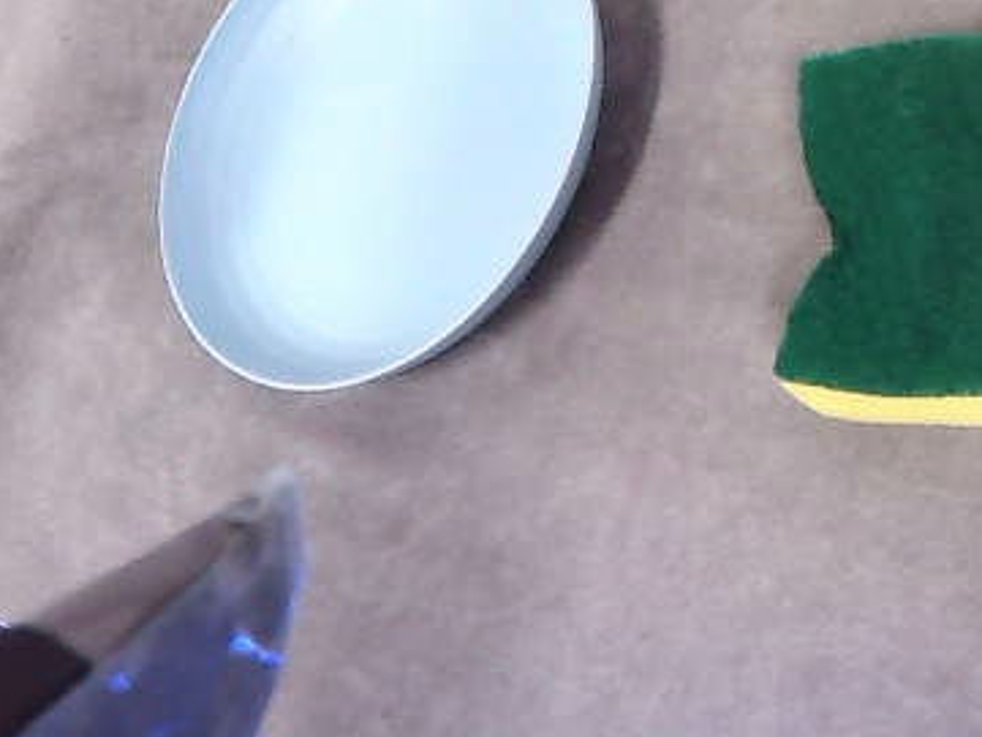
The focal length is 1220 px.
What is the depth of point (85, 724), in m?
0.07
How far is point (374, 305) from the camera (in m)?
0.44
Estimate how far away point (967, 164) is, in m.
0.33
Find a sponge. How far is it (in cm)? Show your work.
Pixel: (920, 229)
Edge pixels: (909, 422), (912, 39)
Size in pixels = sqrt((912 - 909)**2 + (422 - 39)**2) = 383 px
Real size ~ 10.4 cm
Depth = focal length * real size / size in pixels = 1220 * 10.4 / 383 = 33.1 cm
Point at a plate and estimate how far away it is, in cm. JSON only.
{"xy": [384, 123], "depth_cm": 46.7}
